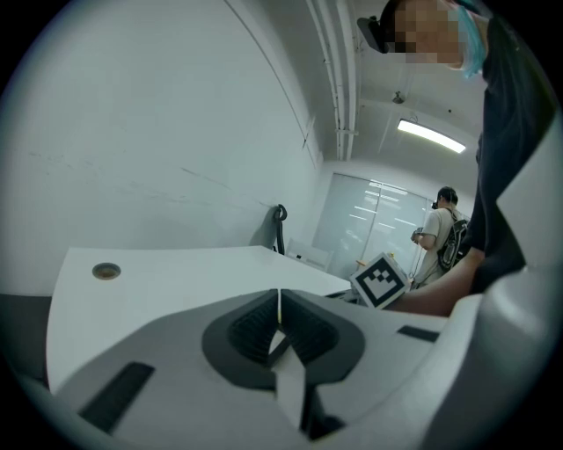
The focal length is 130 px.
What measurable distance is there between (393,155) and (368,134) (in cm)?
72.8

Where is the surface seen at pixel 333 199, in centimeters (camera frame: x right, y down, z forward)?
(104.3, -53.9, 259.0)

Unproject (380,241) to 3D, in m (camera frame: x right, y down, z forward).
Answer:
(1.887, 0.309, 2.226)

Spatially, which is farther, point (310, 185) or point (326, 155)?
point (326, 155)

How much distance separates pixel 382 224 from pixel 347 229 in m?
0.715

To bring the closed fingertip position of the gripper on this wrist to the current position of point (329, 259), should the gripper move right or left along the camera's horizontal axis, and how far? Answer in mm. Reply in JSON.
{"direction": "right", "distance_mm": 350}

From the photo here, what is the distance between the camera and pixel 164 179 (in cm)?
47.2

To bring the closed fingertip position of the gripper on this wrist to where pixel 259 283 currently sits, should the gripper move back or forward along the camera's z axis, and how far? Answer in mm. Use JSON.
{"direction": "forward", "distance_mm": 288}

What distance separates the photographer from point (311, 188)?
241.9 cm

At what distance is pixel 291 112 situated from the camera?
1157 mm

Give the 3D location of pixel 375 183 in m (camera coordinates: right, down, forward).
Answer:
(1.875, -0.858, 2.318)

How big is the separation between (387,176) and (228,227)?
119.56 inches

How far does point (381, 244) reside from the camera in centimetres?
221.7

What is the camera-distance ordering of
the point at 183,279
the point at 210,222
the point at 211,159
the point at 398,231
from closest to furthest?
the point at 183,279
the point at 211,159
the point at 210,222
the point at 398,231

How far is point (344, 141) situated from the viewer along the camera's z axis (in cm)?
214.8

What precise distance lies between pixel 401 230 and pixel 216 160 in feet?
10.140

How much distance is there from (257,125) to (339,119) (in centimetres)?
156.5

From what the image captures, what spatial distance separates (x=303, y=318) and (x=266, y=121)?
1250 mm

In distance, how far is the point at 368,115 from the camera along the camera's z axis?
193.1 cm

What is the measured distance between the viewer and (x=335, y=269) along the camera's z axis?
8.129 ft

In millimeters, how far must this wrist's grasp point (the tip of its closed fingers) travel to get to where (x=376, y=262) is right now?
135

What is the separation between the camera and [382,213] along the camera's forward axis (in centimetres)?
225.0

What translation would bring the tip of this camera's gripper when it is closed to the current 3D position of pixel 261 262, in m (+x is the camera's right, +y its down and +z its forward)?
(-0.103, 0.115, 0.474)

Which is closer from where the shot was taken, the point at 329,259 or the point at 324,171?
the point at 329,259

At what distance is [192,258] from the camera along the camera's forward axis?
1.239 feet

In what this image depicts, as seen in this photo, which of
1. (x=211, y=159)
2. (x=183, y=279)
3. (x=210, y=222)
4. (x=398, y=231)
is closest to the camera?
(x=183, y=279)
